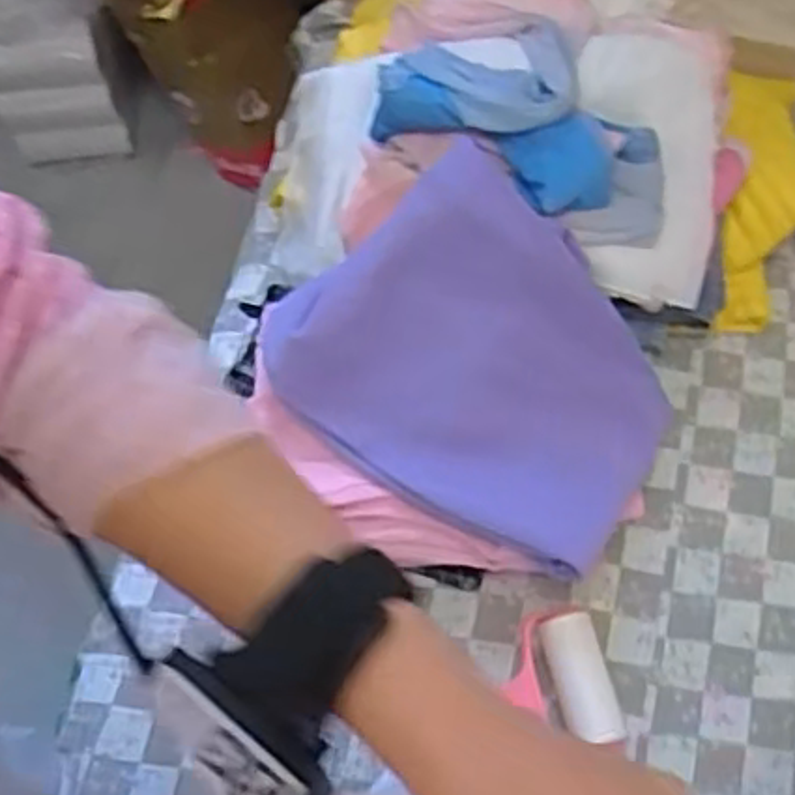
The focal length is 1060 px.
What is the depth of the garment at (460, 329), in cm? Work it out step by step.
Edge pixels: (329, 267), (597, 560)
True size ≈ 31.6 cm
Size in pixels = √((597 - 329)² + (560 - 267)²) = 397 px
Distance = focal length × true size / size in pixels = 1060 × 31.6 / 397 = 84.4 cm
